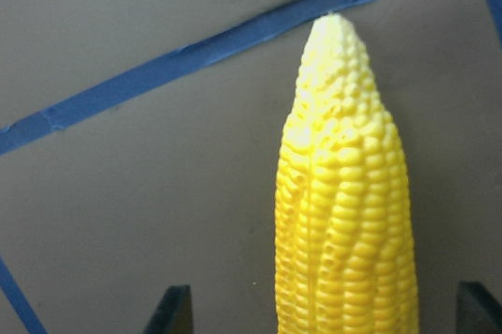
depth from camera for the corn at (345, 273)
In millimetres, please. Write numbers in words.
One hundred twenty-nine millimetres
Sideways distance, fingertips to the corn? In millimetres, please. Write numbers in words.
Right: five millimetres
Vertically, in the gripper's view, how far is the corn from the jaws' center line? In millimetres, please. Write numbers in words.
Up: twenty-one millimetres
